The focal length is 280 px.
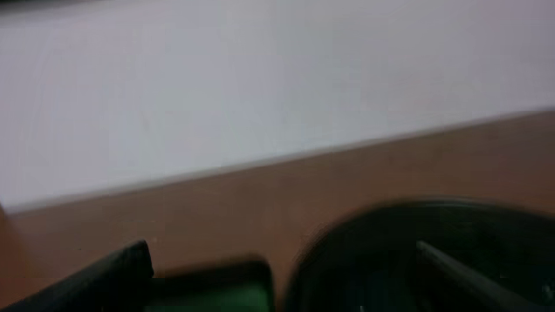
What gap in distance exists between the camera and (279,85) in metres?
0.577

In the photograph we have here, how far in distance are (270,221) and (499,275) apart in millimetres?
299

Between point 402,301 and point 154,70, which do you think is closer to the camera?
point 402,301

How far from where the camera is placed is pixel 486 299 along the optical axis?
0.060 meters

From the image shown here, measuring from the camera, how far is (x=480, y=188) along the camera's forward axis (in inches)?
17.77

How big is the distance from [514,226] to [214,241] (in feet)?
1.351

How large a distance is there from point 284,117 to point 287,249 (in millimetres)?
296

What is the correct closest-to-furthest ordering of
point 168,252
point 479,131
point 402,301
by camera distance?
point 402,301
point 168,252
point 479,131

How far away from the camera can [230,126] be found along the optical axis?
0.593m

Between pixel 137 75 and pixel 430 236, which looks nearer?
pixel 430 236

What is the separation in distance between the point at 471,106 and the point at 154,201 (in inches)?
29.04

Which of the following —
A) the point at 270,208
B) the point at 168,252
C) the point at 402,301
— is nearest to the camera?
the point at 402,301

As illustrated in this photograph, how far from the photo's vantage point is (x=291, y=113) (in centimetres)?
59.9

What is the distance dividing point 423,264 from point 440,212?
36.1 centimetres

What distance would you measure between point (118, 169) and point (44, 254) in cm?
19.2

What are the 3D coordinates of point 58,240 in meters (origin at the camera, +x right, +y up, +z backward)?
(-0.396, -0.154, -0.510)

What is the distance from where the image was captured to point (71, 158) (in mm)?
574

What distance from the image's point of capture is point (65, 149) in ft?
1.860

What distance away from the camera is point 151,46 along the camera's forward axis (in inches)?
20.62

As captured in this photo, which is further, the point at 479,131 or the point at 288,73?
the point at 479,131

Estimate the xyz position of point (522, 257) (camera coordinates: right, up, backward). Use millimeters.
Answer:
(276, -115, -314)

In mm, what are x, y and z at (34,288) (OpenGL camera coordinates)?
(-349, -190, -404)

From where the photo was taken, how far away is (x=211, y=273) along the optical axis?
1.069 ft
